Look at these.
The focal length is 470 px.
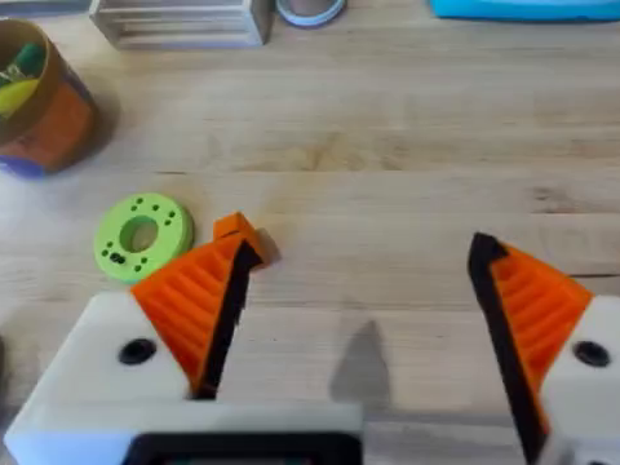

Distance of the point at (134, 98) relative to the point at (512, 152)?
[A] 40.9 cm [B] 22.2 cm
A
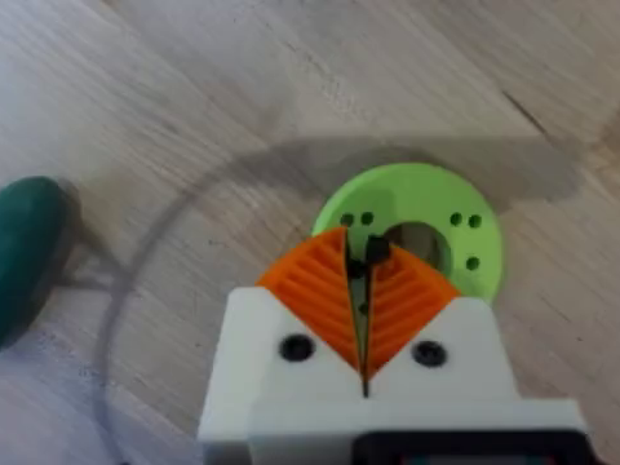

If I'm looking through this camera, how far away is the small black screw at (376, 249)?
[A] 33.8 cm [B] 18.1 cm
B
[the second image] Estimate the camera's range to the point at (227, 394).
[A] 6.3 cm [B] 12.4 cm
B
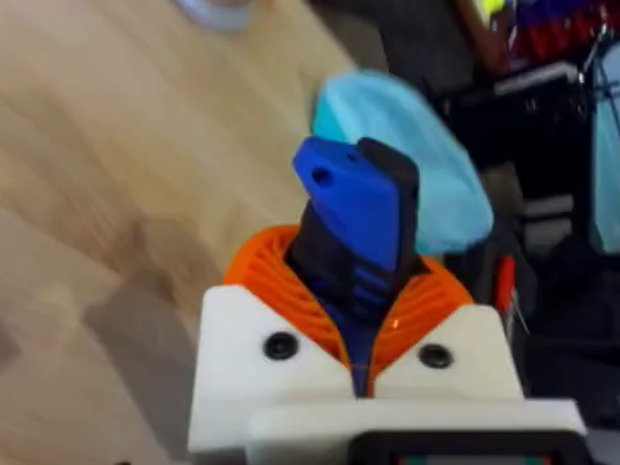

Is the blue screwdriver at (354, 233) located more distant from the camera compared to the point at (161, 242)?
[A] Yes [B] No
B
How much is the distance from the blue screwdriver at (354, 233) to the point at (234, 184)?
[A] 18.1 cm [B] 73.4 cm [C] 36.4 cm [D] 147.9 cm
A
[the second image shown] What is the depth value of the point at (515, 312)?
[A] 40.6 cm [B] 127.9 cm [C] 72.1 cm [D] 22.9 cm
D
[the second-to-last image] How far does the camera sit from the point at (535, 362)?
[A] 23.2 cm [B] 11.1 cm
A
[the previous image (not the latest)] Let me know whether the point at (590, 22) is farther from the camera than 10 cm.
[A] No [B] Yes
B
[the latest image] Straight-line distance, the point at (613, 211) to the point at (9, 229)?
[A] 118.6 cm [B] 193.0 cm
B
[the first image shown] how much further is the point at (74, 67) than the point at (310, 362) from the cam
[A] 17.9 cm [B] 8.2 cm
A
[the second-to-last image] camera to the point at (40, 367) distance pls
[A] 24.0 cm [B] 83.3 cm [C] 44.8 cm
A
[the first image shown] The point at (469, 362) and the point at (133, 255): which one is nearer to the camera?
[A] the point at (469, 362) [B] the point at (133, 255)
A
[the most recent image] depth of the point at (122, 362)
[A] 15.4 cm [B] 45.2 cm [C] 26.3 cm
C
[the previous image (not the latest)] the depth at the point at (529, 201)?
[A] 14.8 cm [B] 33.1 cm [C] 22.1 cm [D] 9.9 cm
C
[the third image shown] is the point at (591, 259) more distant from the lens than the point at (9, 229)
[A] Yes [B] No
A
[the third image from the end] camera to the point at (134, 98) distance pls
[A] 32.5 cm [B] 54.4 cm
B
